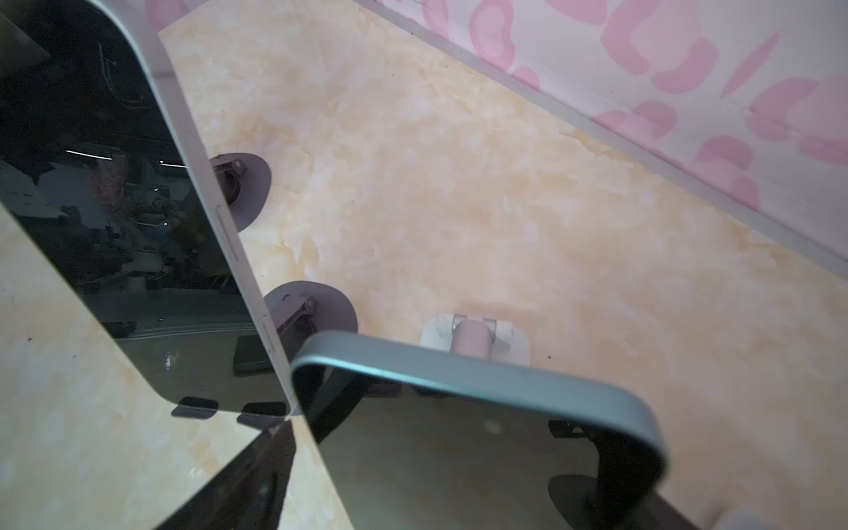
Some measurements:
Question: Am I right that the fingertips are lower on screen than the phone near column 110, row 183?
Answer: yes

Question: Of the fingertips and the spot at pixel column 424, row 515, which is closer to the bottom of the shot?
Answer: the spot at pixel column 424, row 515

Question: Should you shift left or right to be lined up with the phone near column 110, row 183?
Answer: left

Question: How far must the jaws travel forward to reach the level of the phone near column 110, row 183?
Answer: about 20 mm

